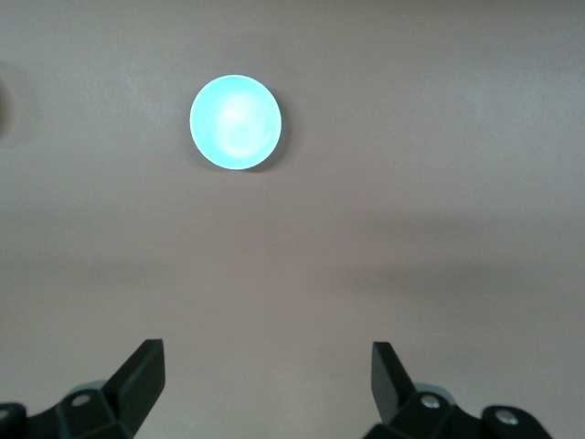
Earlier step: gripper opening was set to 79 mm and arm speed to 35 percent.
Prompt: Camera-to-point (452, 336) range? [inches] Round it.
Response: The depth is 22 inches.

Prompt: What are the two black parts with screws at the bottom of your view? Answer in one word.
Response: Gripper

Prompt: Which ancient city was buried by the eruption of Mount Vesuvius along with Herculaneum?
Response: Pompeii was buried along with Herculaneum when Mount Vesuvius erupted.

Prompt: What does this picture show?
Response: A round, light turquoise object that looks like a bowl sits on a plain greyish surface, with two black gripper fingers at the bottom edge.

Prompt: How far back from the lens is the blue bowl located at (235, 123)? [inches] Round it.
Response: Around 20 inches.

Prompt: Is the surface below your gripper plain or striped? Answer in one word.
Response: Plain

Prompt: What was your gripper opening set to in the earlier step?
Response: 79 mm

